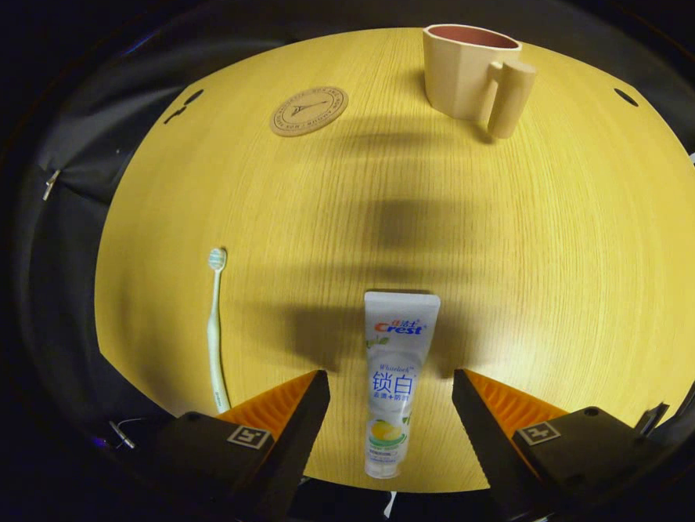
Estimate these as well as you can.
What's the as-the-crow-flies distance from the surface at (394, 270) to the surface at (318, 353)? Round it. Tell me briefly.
I get 9 cm.
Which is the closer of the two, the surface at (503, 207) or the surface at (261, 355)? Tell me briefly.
Should be the surface at (503, 207).
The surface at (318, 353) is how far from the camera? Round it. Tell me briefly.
Somewhere near 18 cm.
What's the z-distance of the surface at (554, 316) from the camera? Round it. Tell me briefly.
It's 13 cm away.
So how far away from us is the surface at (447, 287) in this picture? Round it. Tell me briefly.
That's 16 cm.
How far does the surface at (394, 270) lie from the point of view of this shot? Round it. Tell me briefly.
Around 18 cm.
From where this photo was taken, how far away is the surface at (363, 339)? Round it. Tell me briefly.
It's about 17 cm away.
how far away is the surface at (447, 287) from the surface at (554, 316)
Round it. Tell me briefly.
That's roughly 9 cm.
